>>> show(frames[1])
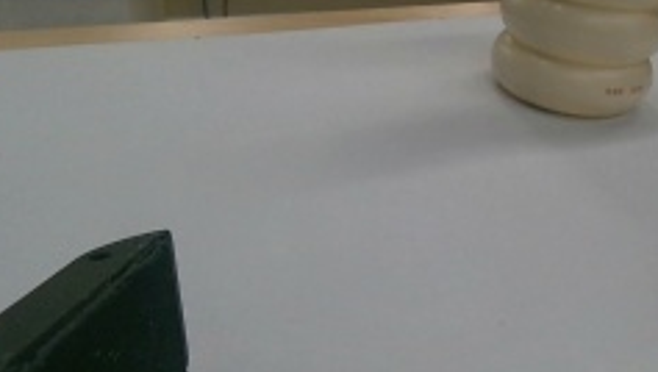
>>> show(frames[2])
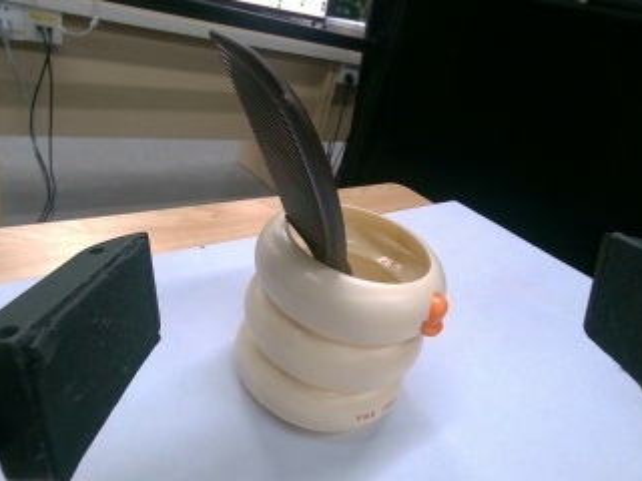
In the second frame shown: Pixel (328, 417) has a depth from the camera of 0.227 meters.
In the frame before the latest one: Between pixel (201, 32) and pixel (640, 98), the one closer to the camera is pixel (640, 98).
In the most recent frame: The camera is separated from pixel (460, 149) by 1.353 meters.
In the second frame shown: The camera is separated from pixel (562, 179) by 1.147 meters.
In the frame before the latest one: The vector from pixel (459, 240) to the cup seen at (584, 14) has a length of 0.165 meters.
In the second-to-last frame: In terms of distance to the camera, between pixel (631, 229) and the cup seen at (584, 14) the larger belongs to the cup seen at (584, 14).
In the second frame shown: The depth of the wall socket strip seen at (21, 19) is 1.122 meters.
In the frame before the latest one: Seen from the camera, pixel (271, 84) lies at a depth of 0.379 meters.
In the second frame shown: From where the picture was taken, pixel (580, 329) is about 0.403 meters away.
